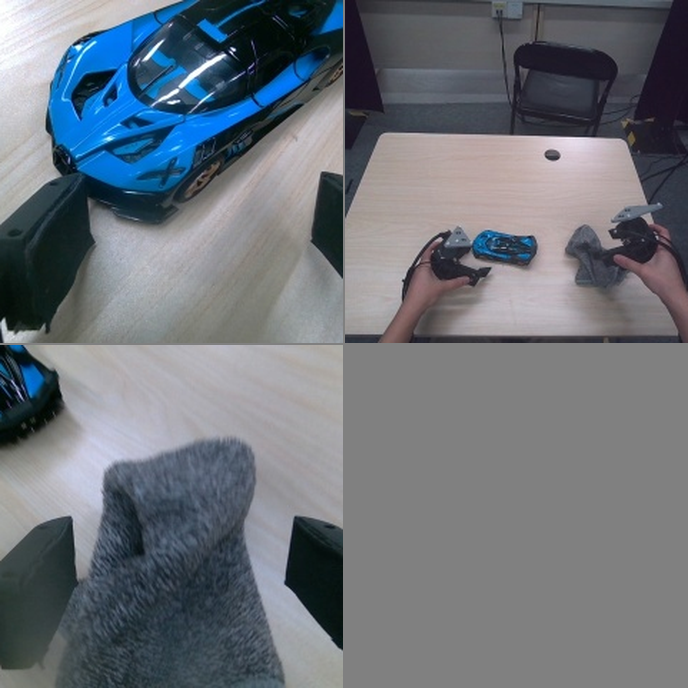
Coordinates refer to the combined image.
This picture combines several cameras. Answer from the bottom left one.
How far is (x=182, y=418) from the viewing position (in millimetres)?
224

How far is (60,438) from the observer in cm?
21.8

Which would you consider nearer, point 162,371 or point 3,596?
point 3,596

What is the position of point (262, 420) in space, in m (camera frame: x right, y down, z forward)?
(0.064, -0.068, 0.224)

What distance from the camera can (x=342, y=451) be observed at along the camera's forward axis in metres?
0.21

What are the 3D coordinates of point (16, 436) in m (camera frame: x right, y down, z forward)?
(-0.111, -0.057, 0.215)

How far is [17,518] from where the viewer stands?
0.20 meters

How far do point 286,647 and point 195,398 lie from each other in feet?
0.57

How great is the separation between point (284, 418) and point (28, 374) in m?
0.18

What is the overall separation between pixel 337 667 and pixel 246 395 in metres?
0.18

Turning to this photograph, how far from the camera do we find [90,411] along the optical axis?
0.741 feet

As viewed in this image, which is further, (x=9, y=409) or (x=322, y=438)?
(x=322, y=438)

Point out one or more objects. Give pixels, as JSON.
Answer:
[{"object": "sock", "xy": [173, 581]}]

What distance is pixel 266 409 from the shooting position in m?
0.23

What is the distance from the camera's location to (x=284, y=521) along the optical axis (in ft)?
0.65

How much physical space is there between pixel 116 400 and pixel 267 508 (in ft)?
0.44

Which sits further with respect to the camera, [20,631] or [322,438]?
[322,438]

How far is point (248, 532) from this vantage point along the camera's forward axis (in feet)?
0.64
